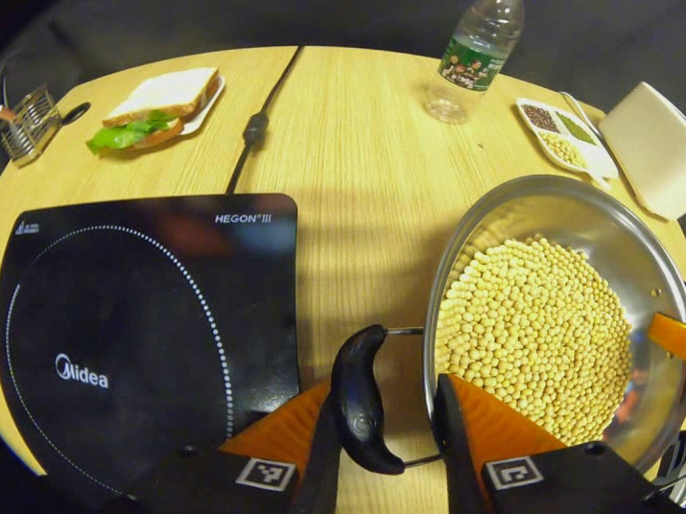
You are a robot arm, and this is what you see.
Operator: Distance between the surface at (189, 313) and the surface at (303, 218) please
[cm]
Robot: approx 11.7 cm
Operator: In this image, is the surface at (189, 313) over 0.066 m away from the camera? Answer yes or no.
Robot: yes
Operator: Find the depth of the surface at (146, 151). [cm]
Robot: Estimated at 24.2 cm.
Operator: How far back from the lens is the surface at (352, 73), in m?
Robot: Looks like 0.329 m.
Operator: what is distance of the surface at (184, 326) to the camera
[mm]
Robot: Estimated at 144 mm.
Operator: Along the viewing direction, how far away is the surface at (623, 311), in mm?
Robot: 191 mm or so.
